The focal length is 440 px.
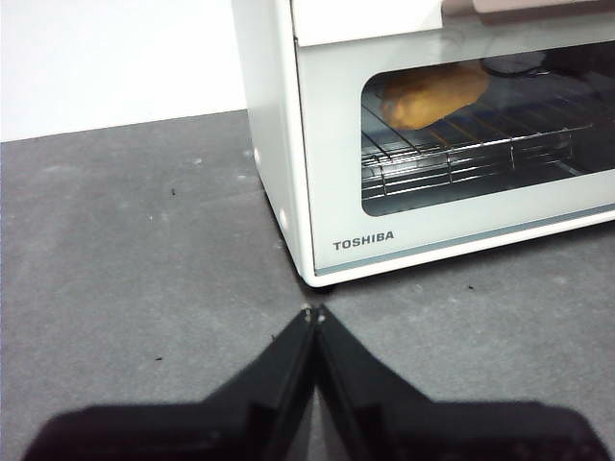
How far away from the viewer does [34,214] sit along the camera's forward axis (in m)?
0.45

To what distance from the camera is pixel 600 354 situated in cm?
25.7

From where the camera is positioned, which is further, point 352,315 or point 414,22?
point 352,315

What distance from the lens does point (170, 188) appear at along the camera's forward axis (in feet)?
1.58

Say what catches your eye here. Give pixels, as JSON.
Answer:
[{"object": "corn", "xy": [434, 94]}]

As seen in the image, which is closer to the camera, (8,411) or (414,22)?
(414,22)

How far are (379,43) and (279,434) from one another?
19.1cm

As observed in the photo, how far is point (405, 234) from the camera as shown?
284 millimetres

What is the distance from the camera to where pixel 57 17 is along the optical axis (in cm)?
58.6

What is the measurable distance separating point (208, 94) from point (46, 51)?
221 mm

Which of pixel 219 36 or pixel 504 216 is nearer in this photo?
pixel 504 216

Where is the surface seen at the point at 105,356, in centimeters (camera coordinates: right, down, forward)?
(-13.5, 8.1, 28.2)

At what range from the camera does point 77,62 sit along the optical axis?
2.035 ft

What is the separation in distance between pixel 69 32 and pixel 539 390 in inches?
26.91

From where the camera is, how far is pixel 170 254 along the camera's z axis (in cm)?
37.3

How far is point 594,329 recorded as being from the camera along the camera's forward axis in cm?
27.3

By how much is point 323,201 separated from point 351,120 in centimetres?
4.9

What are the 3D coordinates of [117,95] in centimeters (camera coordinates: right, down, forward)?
(-29.5, -20.3, 65.6)
